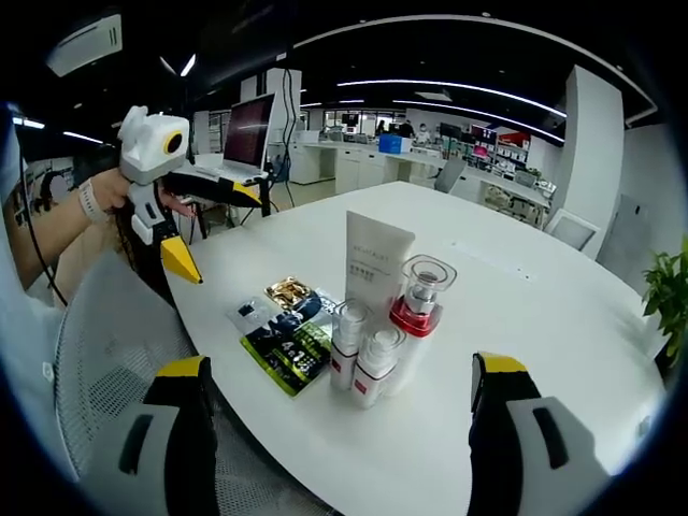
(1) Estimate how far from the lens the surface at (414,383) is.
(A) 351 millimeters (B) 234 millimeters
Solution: (B)
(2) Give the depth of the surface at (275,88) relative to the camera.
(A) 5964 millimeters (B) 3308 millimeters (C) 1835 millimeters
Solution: (B)
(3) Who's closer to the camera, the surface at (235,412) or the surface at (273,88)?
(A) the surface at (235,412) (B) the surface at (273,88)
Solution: (A)
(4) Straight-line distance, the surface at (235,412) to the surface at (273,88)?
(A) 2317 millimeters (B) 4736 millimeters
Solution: (B)
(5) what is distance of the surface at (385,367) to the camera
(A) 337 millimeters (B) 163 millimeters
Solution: (B)
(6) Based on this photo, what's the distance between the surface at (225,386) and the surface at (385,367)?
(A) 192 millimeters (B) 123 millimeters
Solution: (A)
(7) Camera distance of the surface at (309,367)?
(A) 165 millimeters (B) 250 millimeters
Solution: (B)
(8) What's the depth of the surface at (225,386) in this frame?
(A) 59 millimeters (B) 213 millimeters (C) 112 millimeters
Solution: (B)
